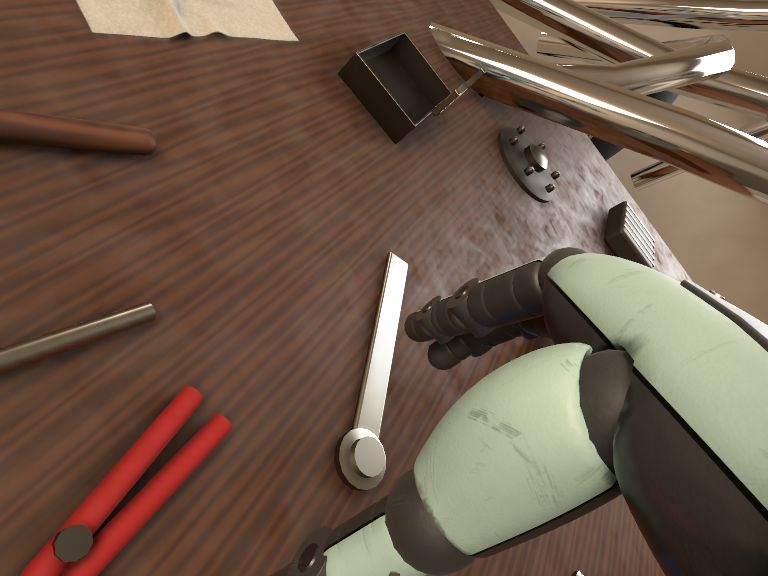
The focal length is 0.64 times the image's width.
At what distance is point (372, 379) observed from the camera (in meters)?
0.517

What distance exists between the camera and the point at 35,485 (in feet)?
1.019

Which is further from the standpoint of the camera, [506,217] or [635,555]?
[506,217]

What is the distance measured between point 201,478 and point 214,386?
72 mm

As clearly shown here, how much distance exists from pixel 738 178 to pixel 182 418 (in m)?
1.020

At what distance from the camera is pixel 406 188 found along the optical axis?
719mm

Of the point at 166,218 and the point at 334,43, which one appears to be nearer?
the point at 166,218

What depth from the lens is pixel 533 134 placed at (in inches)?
45.69

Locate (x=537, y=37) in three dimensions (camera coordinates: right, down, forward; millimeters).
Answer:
(771, -1259, 2523)

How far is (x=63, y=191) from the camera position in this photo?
396mm

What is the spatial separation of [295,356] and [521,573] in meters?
0.352

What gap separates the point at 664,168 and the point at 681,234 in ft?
3.992

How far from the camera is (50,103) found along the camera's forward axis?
1.376 ft

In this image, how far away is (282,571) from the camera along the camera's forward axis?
10.9cm

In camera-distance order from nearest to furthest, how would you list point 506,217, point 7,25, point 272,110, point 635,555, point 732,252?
point 7,25 → point 272,110 → point 635,555 → point 506,217 → point 732,252

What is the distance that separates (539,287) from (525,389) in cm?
5.1

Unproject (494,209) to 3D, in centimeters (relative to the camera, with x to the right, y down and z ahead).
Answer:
(19.2, -13.7, 87.4)

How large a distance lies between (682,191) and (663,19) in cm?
123.5

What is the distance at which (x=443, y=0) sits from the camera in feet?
3.721

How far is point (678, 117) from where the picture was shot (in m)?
0.919

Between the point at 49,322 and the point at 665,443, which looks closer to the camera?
the point at 665,443

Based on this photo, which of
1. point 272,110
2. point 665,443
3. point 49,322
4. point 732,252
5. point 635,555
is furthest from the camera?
point 732,252

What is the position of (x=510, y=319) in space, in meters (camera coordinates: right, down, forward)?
(0.034, 0.009, 0.136)
